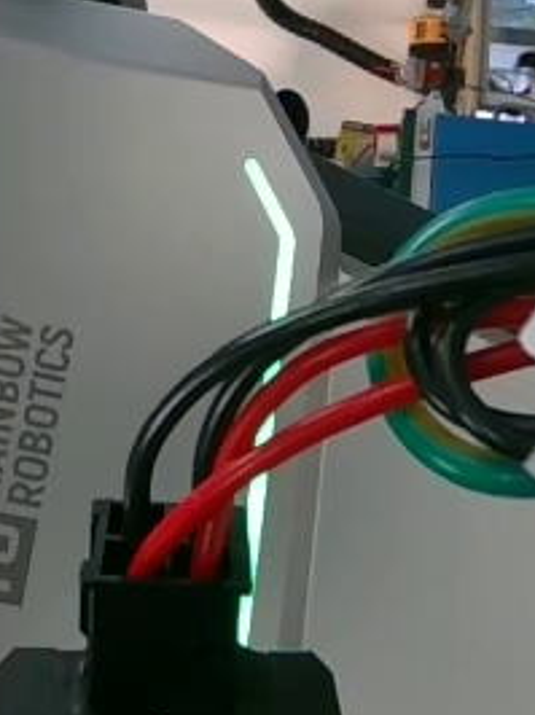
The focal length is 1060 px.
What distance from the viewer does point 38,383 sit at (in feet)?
0.73

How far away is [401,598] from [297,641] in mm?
29

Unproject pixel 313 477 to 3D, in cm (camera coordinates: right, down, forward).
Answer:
(1.0, 2.6, 25.3)

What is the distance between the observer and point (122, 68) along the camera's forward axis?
0.24m

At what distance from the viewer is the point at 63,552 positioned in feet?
0.72

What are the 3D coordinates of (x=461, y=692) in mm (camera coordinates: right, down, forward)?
(43, 75, 262)

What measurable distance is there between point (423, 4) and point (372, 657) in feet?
11.22

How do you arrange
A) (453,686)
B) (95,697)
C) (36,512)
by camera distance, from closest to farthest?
1. (95,697)
2. (36,512)
3. (453,686)

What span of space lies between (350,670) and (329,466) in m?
0.04

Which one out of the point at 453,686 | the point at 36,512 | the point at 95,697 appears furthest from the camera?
the point at 453,686

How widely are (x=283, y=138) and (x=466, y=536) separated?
0.348ft

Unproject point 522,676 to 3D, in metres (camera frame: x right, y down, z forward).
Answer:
(0.059, 0.073, 0.271)

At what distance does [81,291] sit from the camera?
0.23 m

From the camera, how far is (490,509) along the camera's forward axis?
0.28 m

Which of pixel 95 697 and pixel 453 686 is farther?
pixel 453 686

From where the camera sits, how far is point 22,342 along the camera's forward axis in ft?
0.73

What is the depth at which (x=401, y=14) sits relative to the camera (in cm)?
340.1

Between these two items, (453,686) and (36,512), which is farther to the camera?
(453,686)

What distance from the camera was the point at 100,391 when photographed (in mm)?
228

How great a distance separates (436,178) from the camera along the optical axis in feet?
8.77

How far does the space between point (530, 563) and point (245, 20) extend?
3529 millimetres

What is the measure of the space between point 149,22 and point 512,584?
6.79 inches
